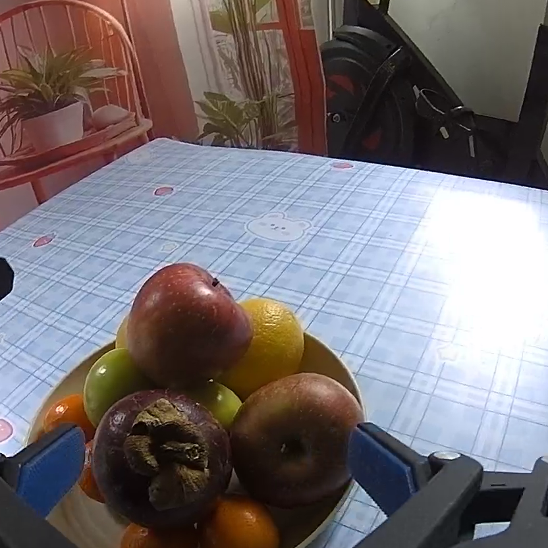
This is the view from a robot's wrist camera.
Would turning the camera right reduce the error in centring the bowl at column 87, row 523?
no
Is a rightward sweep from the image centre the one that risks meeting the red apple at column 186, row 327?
no
